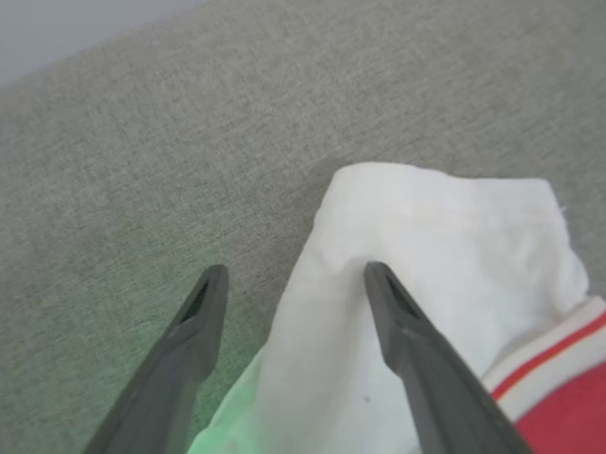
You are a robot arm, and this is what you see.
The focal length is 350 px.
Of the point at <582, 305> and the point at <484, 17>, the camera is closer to the point at <582, 305>.
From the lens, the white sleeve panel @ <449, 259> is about 118 millimeters away.
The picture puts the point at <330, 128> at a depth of 143 millimeters.
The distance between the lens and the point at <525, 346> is 122 millimeters.
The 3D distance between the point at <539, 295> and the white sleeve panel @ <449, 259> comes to 40 millimeters.
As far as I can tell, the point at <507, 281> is 124 millimeters from the camera.
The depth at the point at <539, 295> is 125 millimeters.
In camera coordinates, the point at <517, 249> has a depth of 123 millimeters.
